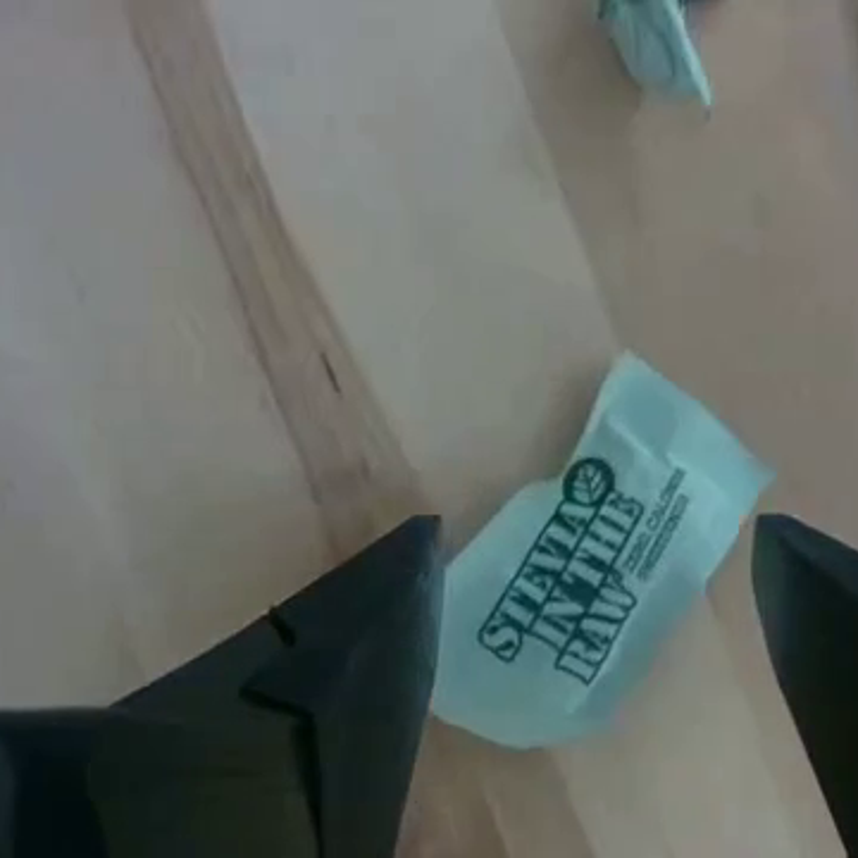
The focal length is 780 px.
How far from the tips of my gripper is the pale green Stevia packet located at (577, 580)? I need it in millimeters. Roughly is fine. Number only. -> 12
